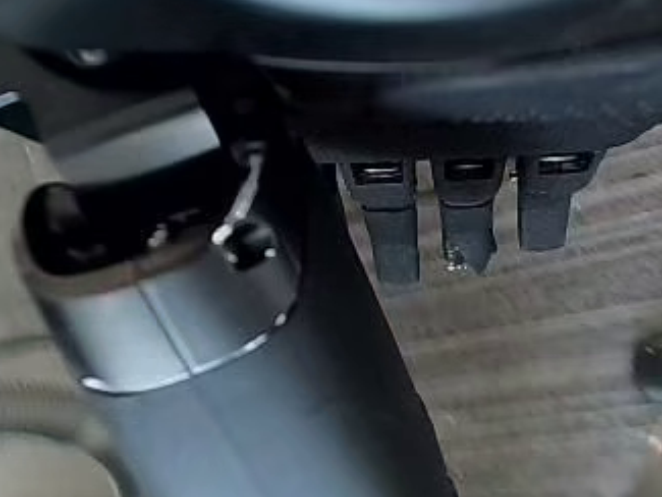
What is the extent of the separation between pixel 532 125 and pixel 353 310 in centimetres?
3.3

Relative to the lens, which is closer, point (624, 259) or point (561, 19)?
point (561, 19)

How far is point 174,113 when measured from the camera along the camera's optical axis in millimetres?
65

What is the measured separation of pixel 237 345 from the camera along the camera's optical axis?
0.068 m

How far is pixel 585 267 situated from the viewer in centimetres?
56.5

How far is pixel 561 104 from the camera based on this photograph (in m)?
0.069

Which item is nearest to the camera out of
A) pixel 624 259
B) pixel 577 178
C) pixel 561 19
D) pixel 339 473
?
pixel 561 19

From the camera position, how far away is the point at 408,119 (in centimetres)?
7.6

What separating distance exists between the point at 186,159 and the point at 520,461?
0.616 meters

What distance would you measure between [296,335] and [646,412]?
575 mm

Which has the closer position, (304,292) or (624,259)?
(304,292)

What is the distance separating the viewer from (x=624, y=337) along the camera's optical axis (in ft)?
1.799

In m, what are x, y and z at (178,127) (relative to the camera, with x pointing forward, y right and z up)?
(0.066, -0.015, 0.012)

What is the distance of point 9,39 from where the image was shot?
0.209 feet

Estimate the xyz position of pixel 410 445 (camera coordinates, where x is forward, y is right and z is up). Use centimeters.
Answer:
(8.3, 1.1, -2.7)

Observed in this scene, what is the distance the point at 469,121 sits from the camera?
0.079 m

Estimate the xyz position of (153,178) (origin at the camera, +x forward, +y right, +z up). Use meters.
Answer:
(0.068, -0.019, 0.007)

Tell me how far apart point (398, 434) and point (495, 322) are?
0.554m

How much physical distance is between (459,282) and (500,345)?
3.07 inches

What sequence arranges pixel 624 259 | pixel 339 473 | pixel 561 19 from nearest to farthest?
pixel 561 19 → pixel 339 473 → pixel 624 259

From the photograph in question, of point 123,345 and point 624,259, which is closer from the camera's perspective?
point 123,345

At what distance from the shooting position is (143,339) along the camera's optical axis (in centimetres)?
6.6
